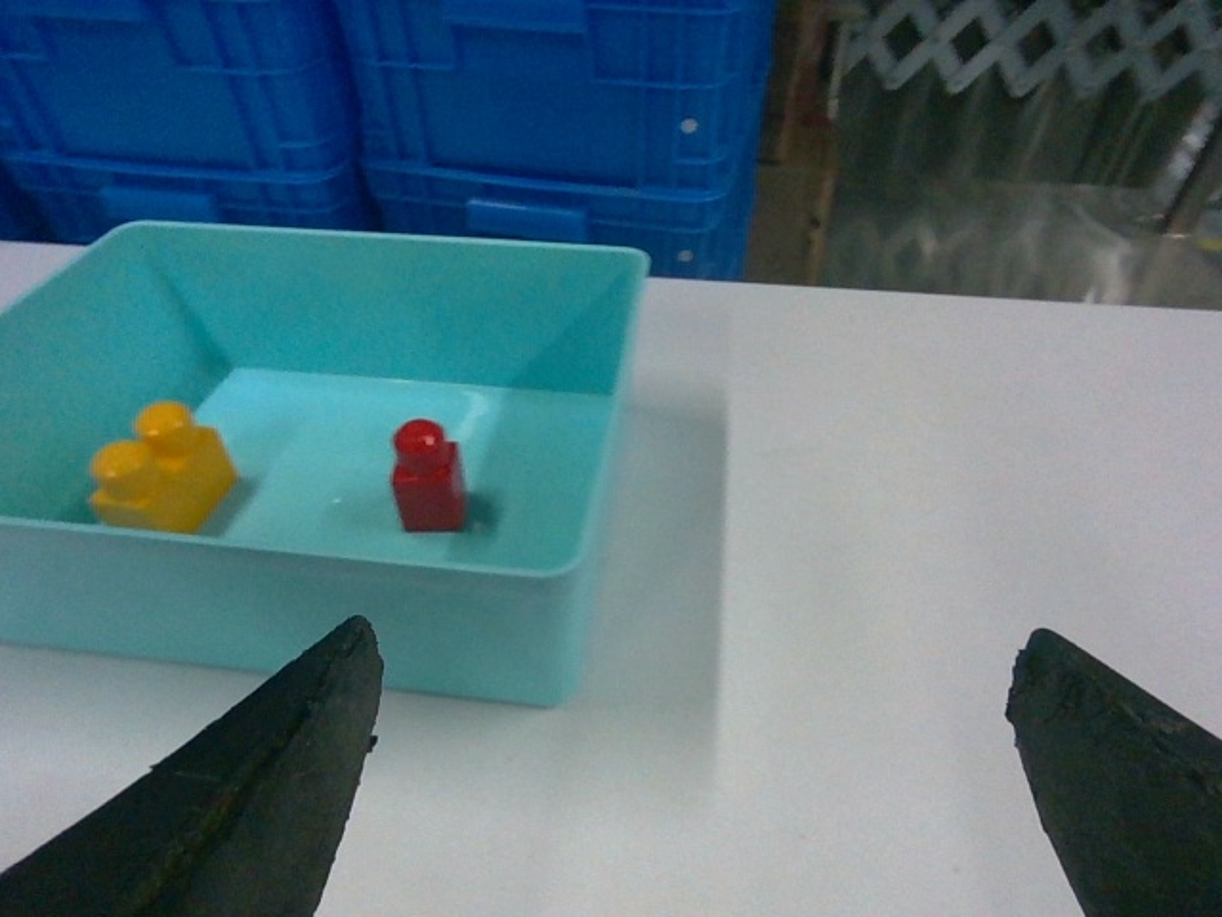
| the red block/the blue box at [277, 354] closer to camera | red block |
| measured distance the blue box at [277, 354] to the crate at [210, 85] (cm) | 26.1 |
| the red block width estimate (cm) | 3.4 |
